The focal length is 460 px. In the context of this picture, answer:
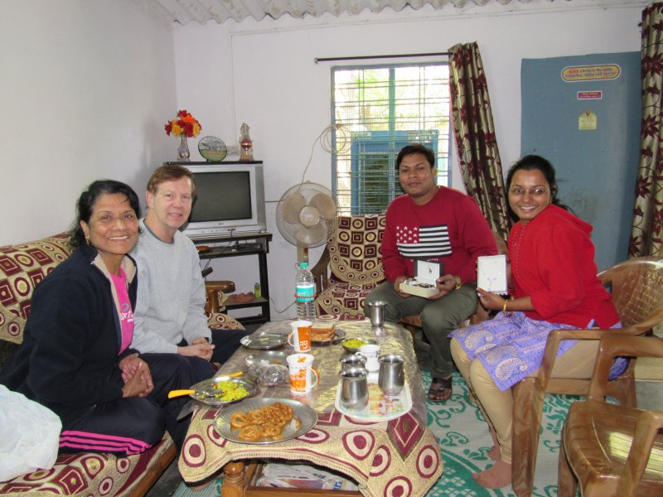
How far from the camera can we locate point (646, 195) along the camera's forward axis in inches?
155

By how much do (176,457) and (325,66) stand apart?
12.3 feet

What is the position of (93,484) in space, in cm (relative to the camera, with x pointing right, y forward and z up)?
(-81, 156, -81)

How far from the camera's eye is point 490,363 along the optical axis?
6.75 ft

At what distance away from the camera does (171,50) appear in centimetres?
466

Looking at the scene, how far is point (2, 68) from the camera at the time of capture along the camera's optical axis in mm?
2479

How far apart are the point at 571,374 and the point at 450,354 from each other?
3.36 ft

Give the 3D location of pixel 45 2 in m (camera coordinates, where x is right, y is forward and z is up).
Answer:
(-1.78, 2.85, 1.53)

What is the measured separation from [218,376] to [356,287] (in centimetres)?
215

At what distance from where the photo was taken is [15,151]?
2562 mm

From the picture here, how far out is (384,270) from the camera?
362 cm

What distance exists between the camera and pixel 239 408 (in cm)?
158

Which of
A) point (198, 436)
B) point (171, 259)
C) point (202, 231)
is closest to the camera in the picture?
point (198, 436)

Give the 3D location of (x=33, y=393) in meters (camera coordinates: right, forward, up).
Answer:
(-1.10, 1.69, -0.54)

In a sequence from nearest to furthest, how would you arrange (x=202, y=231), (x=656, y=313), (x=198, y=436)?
(x=198, y=436)
(x=656, y=313)
(x=202, y=231)

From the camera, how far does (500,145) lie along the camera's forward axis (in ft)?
14.6

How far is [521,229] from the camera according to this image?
2350 millimetres

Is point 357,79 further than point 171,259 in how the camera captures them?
Yes

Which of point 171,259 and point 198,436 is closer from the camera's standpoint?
point 198,436

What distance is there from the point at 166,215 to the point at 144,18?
8.84 ft

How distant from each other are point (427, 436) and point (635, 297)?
140 centimetres

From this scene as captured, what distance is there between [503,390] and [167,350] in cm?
161

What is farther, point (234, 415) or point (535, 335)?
point (535, 335)
